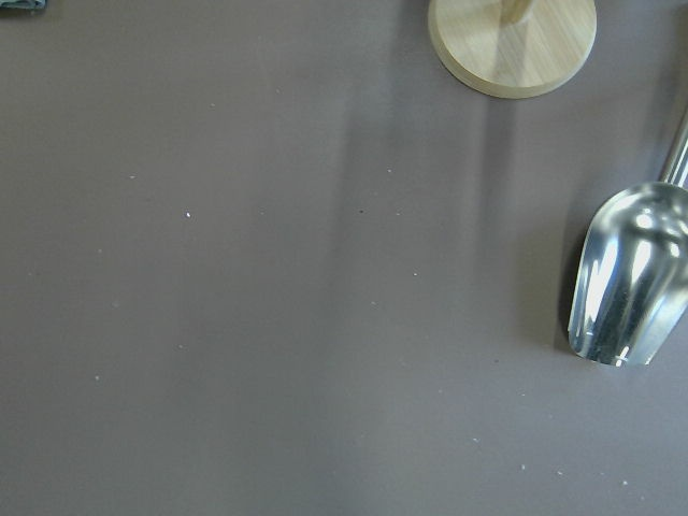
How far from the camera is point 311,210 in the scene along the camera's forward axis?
1.410 feet

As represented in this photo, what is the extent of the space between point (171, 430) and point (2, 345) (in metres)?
0.160

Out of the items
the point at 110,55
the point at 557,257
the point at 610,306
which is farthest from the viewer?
the point at 110,55

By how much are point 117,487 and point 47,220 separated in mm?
231

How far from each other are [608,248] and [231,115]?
338 millimetres

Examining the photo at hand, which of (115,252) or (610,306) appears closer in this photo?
(610,306)

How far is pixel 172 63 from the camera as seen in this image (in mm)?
452

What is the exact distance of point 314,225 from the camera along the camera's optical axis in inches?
16.83

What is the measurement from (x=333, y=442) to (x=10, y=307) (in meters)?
0.294

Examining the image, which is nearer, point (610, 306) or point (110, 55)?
point (610, 306)

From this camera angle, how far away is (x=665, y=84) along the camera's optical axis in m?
0.445

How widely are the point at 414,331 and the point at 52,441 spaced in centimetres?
30.8

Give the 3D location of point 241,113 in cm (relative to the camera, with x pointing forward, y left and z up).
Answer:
(44.4, 9.3, 12.8)

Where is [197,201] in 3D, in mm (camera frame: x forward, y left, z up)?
(432, 129, 48)

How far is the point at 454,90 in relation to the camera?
1.465ft

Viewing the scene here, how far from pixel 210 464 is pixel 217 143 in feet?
0.887

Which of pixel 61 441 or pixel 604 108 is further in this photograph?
pixel 604 108

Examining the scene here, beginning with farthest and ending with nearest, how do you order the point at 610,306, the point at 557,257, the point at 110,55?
the point at 110,55 → the point at 557,257 → the point at 610,306

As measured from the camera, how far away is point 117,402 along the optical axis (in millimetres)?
406

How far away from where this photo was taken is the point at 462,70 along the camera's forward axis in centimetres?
44.0

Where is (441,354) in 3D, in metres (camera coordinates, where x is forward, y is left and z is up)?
(0.410, -0.079, -0.081)

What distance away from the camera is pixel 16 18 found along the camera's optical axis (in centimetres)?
46.0

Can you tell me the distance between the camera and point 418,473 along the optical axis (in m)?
0.395
